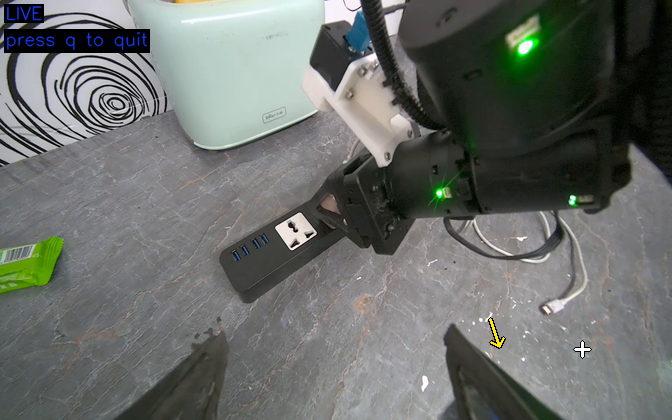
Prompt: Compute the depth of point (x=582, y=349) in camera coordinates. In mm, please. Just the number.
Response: 238

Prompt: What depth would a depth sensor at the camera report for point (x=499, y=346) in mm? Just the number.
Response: 233

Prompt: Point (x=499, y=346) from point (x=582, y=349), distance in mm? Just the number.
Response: 89

